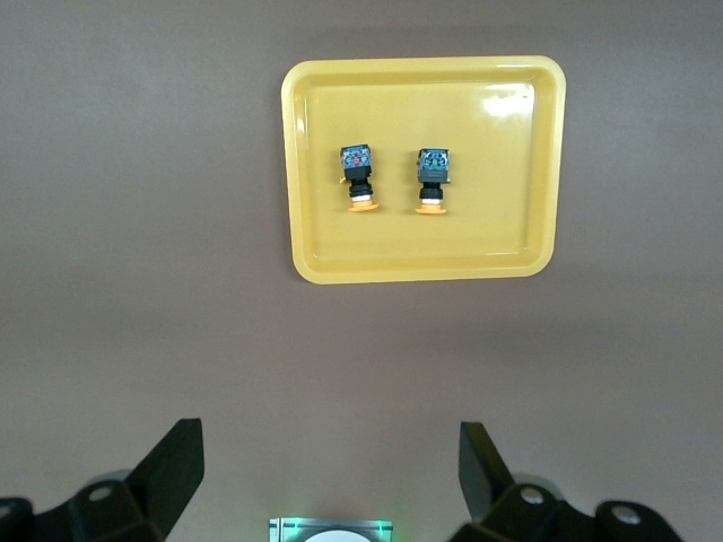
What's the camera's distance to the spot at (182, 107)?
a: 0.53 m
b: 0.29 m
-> a
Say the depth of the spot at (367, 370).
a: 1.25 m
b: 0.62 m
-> b
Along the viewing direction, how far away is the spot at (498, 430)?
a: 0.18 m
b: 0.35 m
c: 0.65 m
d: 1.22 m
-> c
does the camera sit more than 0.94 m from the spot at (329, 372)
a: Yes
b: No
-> b
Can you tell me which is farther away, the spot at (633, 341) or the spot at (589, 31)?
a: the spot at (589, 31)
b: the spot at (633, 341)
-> b
